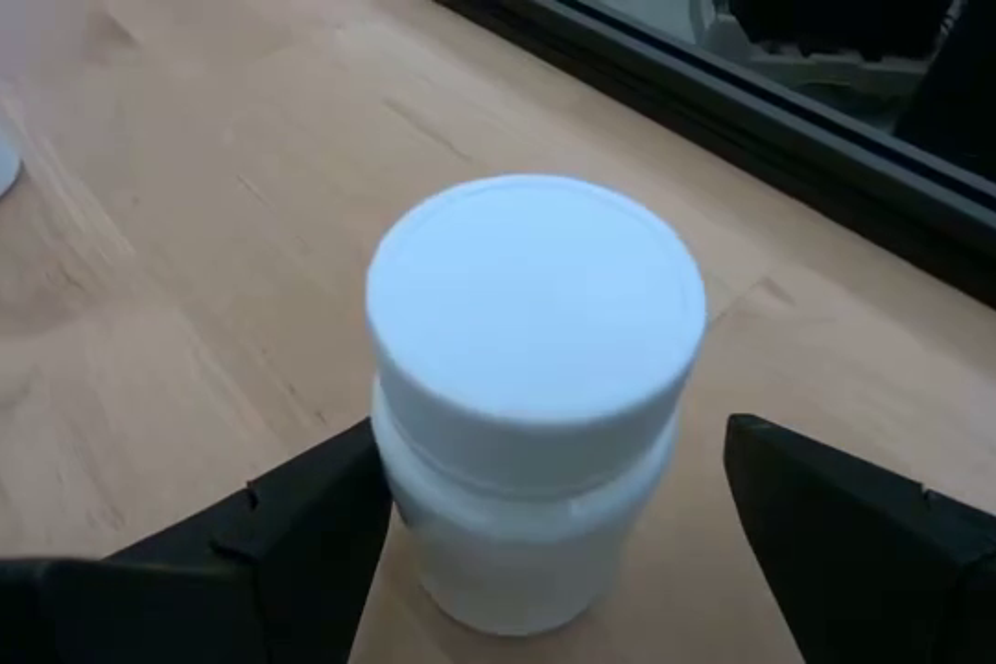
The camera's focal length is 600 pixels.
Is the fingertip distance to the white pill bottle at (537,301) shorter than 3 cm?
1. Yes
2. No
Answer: 2
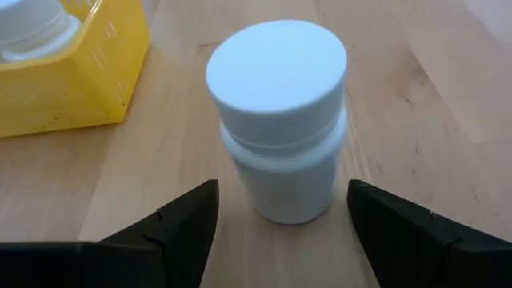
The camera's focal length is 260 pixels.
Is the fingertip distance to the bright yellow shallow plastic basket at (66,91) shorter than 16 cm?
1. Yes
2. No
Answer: 1
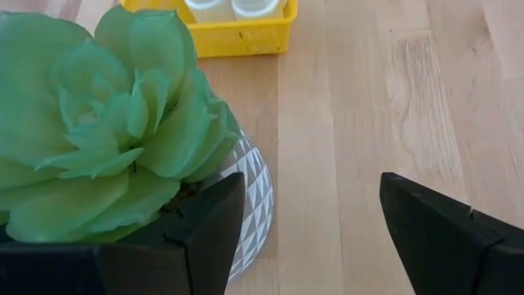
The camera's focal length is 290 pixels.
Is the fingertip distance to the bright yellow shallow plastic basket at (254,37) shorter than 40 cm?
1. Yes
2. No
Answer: 1
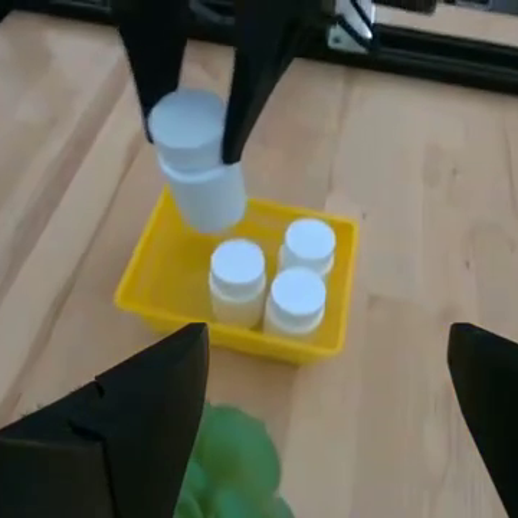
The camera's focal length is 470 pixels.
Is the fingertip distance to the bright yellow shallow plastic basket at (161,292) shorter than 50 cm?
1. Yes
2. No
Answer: 1
